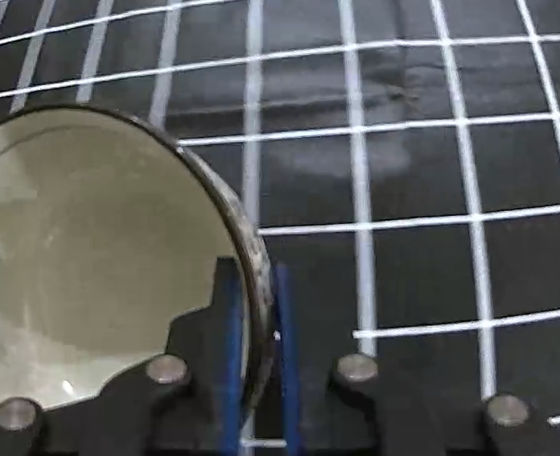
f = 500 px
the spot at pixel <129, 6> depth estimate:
26.6 cm
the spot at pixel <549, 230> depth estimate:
19.1 cm
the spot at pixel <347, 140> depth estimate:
21.8 cm
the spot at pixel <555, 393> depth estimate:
17.3 cm
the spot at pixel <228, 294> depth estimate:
10.1 cm
